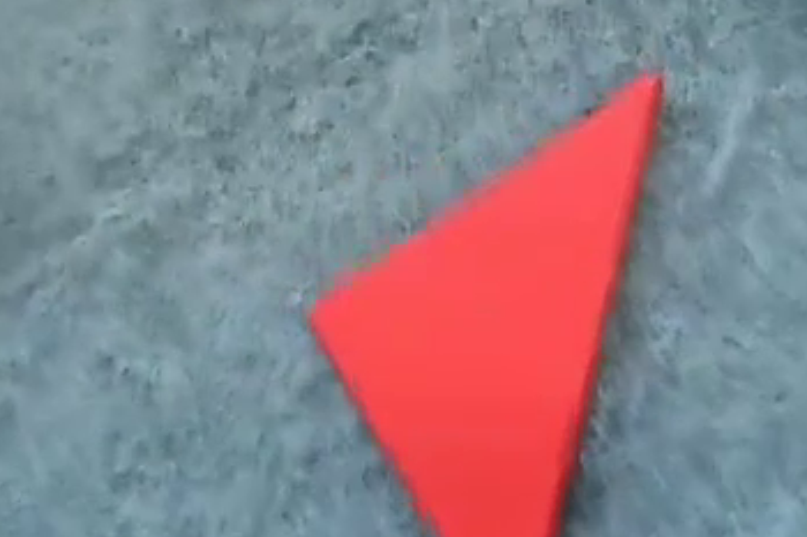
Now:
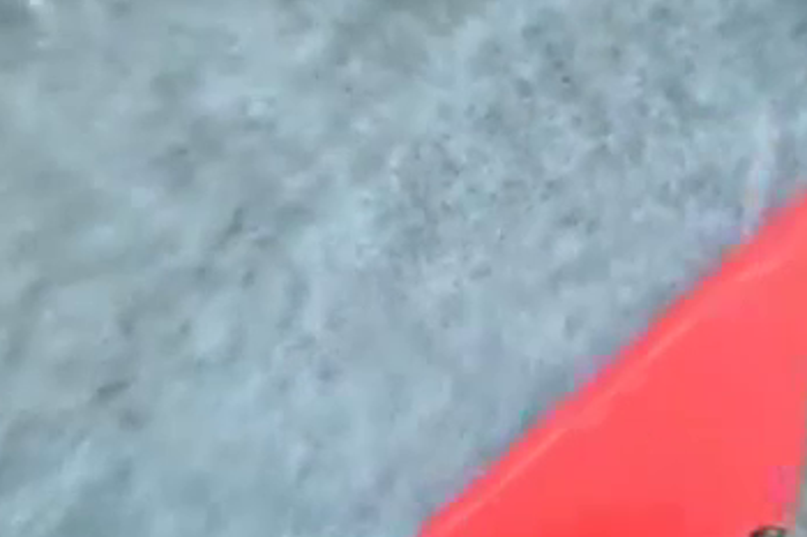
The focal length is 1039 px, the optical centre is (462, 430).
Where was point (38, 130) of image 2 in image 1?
out of view
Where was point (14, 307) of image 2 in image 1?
[179, 46]
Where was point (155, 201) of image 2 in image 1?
[308, 0]
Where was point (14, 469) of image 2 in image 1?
[125, 171]
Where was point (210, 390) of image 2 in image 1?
[288, 159]
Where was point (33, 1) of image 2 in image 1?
out of view
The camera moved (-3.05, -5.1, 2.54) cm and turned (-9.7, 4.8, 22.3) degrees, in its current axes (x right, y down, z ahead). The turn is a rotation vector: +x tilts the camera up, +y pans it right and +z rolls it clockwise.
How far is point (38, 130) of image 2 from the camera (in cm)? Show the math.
Same point in image 1: out of view, so can't triangulate
Depth by eye: about 12.3 cm
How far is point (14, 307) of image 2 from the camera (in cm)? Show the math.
Same point in image 1: (179, 46)
Lens distortion: small
Corrected for the turn = (179, 46) rotated by (9.7, -4.8, -22.3) degrees = (-115, -8)
Parallax in y = -8 - 307 = -315 px
Pixels from centre = -8 - 430 = -438 px
Depth = (focal length * move down - pixels from centre * move ahead) / parallax = (1039 * (-5.1) - (-438) * 2.54) / (-315) = (-5298.9 - (-1112.52)) / (-315) = -4186.38 / (-315) = 13.3 cm
